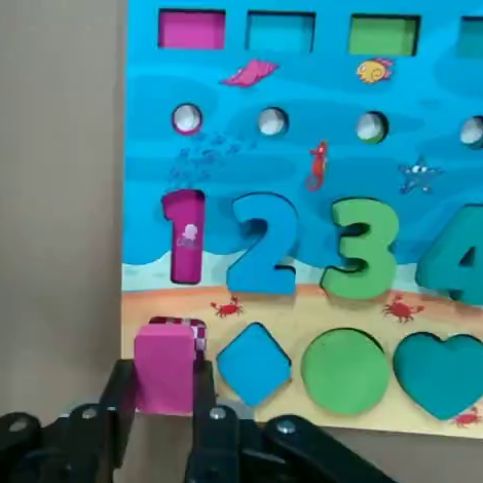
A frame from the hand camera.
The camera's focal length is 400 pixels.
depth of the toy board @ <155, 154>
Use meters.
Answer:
That's 0.157 meters.
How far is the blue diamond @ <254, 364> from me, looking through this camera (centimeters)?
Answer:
16.6 centimeters.
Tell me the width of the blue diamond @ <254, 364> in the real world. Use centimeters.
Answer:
Roughly 2.7 centimeters.
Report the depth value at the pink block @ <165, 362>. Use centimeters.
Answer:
Roughly 14.8 centimeters from the viewpoint.
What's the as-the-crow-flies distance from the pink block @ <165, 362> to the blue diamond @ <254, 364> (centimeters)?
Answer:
approx 4.0 centimeters
